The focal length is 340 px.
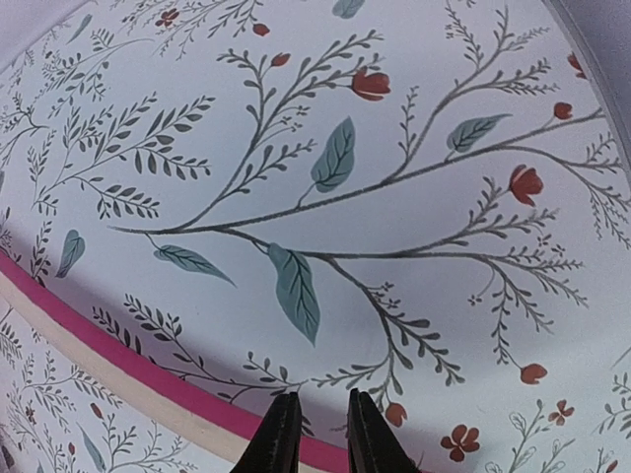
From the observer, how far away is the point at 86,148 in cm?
15.4

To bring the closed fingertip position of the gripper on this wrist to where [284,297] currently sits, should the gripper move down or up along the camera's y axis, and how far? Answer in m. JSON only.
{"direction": "up", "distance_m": 0.029}

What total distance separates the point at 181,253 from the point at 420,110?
0.376 ft

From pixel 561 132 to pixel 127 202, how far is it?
0.198 meters

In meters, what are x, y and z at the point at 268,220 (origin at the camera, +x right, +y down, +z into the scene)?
(-0.019, -0.006, 0.130)

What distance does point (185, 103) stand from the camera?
14.3 cm

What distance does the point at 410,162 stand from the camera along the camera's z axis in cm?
12.2

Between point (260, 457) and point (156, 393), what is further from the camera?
point (156, 393)

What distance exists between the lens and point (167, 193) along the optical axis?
0.458 feet

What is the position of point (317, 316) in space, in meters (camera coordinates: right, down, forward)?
(0.000, 0.031, 0.123)

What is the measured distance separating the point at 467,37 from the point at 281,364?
0.525 ft

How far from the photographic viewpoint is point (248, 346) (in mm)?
127

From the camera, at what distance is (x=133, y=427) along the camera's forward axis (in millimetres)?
133

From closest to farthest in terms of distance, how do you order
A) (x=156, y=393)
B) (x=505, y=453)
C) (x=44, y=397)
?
1. (x=505, y=453)
2. (x=156, y=393)
3. (x=44, y=397)

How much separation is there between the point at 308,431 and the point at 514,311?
0.305 ft

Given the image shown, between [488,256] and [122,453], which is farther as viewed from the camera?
[122,453]

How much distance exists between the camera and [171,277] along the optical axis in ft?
0.445

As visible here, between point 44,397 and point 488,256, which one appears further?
point 44,397

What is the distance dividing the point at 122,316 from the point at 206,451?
2.93 inches

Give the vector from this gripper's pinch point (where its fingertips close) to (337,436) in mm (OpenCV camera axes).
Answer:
(7, 27, 24)

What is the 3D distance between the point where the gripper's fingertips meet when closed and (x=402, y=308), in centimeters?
4.6

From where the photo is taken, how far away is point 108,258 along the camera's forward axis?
143 mm

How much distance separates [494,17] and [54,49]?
29.3 centimetres

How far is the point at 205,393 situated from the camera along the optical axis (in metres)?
0.128

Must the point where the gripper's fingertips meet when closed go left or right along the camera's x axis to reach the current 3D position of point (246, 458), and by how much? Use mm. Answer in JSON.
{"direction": "left", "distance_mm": 16}

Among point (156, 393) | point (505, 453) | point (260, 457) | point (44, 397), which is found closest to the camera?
point (260, 457)

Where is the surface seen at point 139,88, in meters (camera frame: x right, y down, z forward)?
(-0.095, -0.078, 0.150)
